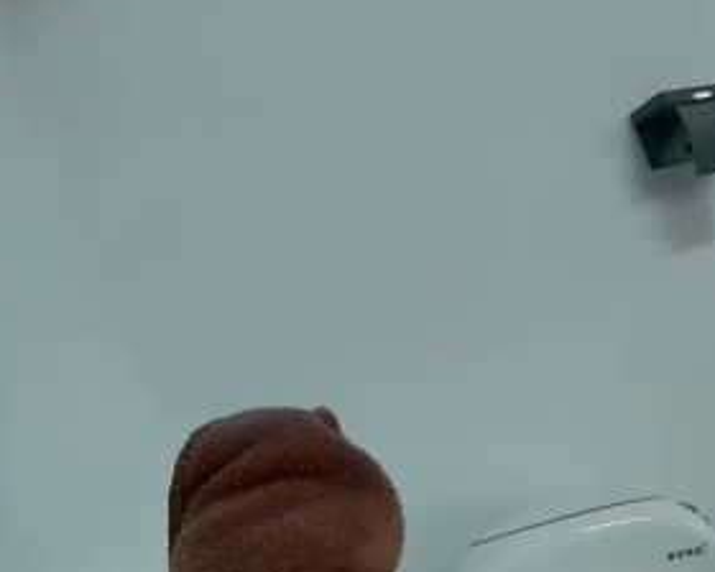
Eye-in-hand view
Q1. Locate the cloth with one point.
A1. (282, 540)

